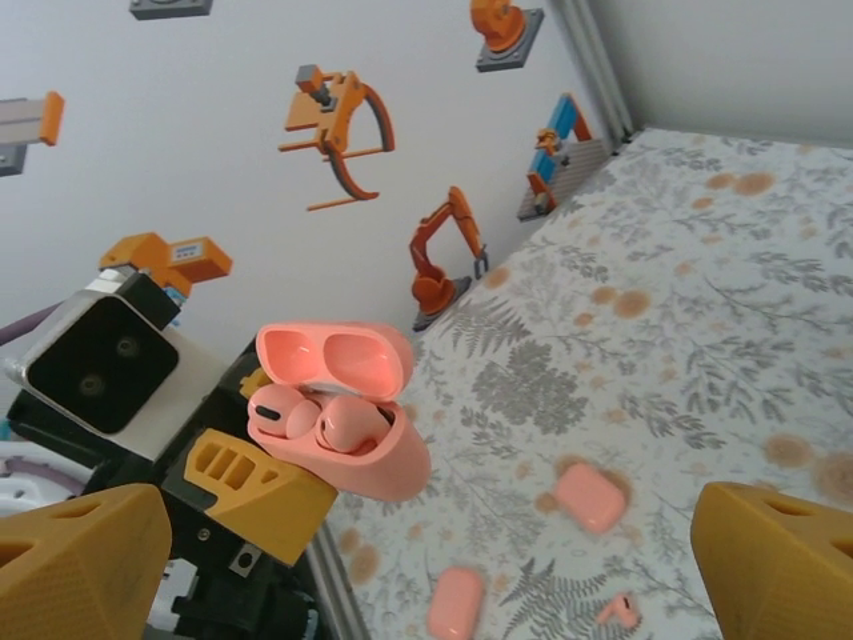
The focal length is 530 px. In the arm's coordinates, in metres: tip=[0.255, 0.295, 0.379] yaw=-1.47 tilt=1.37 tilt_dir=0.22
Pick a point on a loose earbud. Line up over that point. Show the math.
Loose earbud: pixel (617, 610)
Where the gripper would land: below the picture
Gap right in the picture ≈ -0.054 m
Gap up in the picture ≈ 0.111 m
Picture right, in the arm's axes = (cos(yaw), sin(yaw)) = (cos(-1.47), sin(-1.47)) = (0.101, -0.995)
Picture up, in the arm's axes = (-sin(yaw), cos(yaw)) = (0.995, 0.101)
Move = gap right · picture right + gap up · picture up = -0.054 · (0.101, -0.995) + 0.111 · (0.995, 0.101) = (0.105, 0.065) m
New position = tip + move = (0.255, 0.295) + (0.105, 0.065) = (0.360, 0.360) m
Length of the move = √(0.105² + 0.065²) = 0.123 m
Already lined up (within 0.02 m)? 0.123 ≥ 0.02, so no
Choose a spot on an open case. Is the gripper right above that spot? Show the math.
Open case: pixel (359, 455)
Where the gripper would land: below the picture
Gap right in the picture ≈ -0.034 m
Gap up in the picture ≈ 0.036 m
Picture right, in the arm's axes = (cos(yaw), sin(yaw)) = (cos(-1.47), sin(-1.47)) = (0.101, -0.995)
Picture up, in the arm's axes = (-sin(yaw), cos(yaw)) = (0.995, 0.101)
Move = gap right · picture right + gap up · picture up = -0.034 · (0.101, -0.995) + 0.036 · (0.995, 0.101) = (0.032, 0.037) m
New position = tip + move = (0.255, 0.295) + (0.032, 0.037) = (0.287, 0.332) m
Length of the move = √(0.032² + 0.037²) = 0.049 m
Lined up (within 0.02 m)? 0.049 ≥ 0.02, so no
